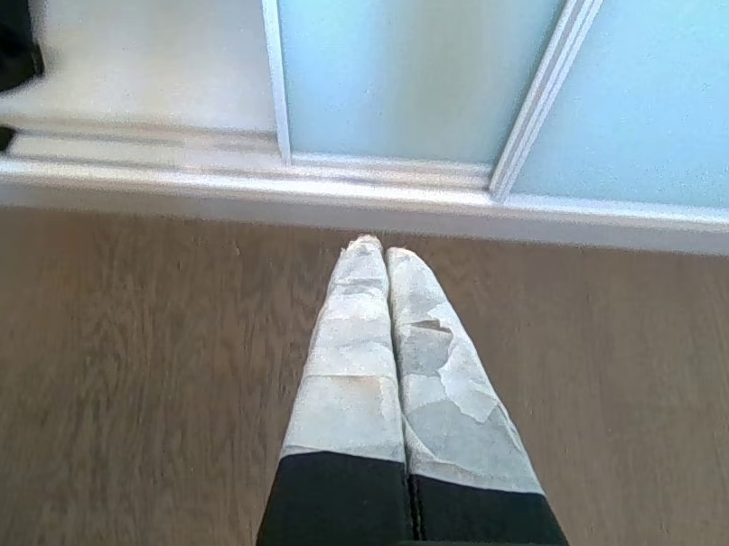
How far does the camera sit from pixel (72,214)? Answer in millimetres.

approx. 816 mm

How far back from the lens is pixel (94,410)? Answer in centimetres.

approx. 69.7 cm

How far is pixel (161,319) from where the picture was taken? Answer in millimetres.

approx. 757 mm

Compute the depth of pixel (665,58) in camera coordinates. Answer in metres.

approx. 0.570 m

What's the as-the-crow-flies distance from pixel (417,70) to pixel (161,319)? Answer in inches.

approx. 17.6 in

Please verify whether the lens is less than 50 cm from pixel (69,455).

nope

